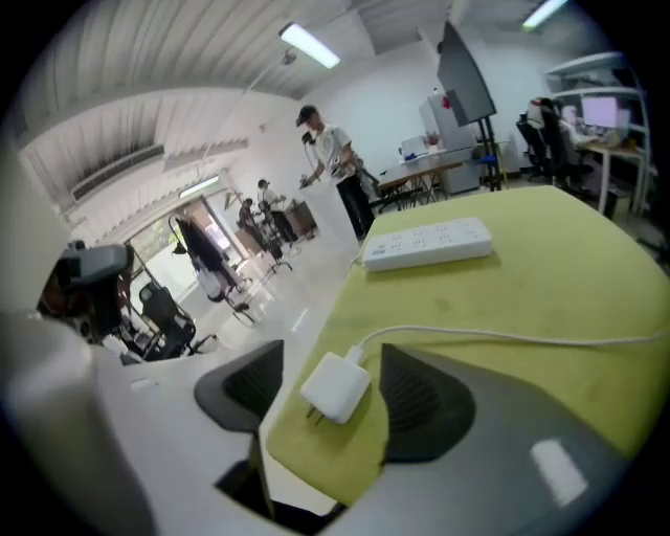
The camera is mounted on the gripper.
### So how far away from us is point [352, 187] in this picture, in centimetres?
approximately 156.3 cm

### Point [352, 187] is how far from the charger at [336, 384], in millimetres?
approximately 1727 mm

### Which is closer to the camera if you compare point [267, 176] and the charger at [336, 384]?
the charger at [336, 384]

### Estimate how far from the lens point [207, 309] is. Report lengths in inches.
approximately 114.5 in

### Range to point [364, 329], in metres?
approximately 0.202 m

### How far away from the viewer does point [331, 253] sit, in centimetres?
approximately 241.9 cm

